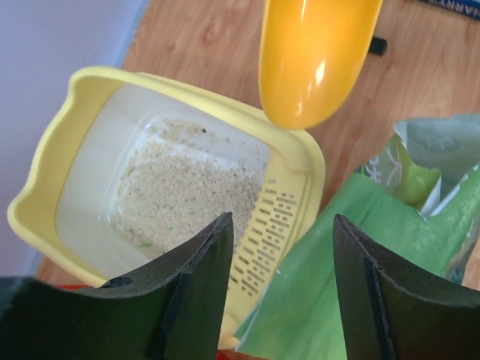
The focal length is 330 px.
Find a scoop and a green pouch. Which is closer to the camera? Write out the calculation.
Scoop: at (316, 30), depth ≈ 15.5 cm
Green pouch: at (451, 149), depth ≈ 20.9 cm
Comparison: 15.5 < 20.9
Answer: scoop
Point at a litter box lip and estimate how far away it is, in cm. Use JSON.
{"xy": [163, 85], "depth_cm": 37.1}
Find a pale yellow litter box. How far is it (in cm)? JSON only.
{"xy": [117, 100], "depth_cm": 48.0}
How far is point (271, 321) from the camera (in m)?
0.18
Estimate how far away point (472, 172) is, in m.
0.20
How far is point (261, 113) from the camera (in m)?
0.40
